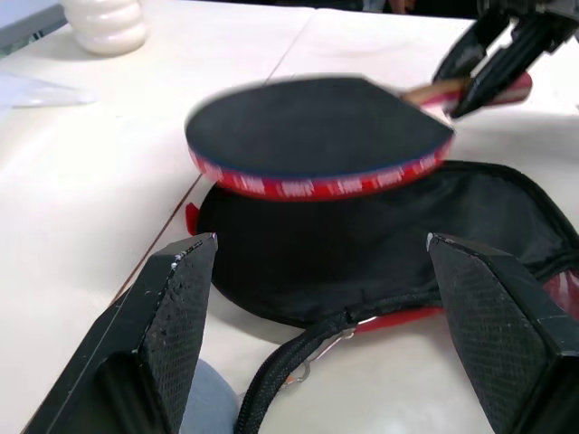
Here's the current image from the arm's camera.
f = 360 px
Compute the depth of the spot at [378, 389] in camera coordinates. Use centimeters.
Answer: 19.1 cm
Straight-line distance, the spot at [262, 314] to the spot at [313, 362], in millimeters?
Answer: 40 mm
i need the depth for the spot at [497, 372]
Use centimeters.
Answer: 7.0 cm
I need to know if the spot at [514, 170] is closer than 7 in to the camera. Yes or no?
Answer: no
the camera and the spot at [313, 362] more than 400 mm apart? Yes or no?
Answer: no
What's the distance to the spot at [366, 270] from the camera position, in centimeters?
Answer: 23.0 cm
